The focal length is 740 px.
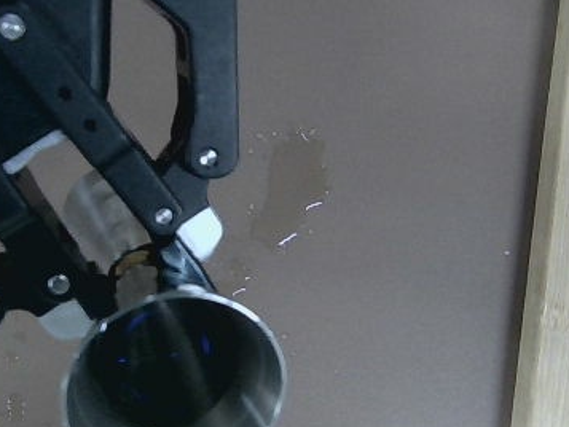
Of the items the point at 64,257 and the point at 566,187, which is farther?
the point at 566,187

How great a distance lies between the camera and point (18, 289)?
0.190 meters

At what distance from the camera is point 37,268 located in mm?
189

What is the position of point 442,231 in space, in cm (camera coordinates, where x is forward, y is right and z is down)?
(39.2, 8.3, 1.0)

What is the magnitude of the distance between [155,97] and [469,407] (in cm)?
22.9

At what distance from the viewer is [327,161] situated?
1.255ft

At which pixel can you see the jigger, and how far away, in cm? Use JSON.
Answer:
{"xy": [174, 384], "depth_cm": 17.4}

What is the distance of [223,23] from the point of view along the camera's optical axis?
184mm

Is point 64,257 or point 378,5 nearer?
point 64,257

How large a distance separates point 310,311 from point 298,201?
0.057m

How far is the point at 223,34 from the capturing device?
7.27 inches

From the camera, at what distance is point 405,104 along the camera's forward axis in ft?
1.286

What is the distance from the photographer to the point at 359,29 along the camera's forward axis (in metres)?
0.390

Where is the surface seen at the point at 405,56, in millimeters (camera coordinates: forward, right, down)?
(393, 63, -81)

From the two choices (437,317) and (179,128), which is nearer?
(179,128)

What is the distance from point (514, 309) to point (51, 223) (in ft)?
0.918

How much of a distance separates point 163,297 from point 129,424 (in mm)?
41

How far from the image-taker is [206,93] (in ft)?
0.616
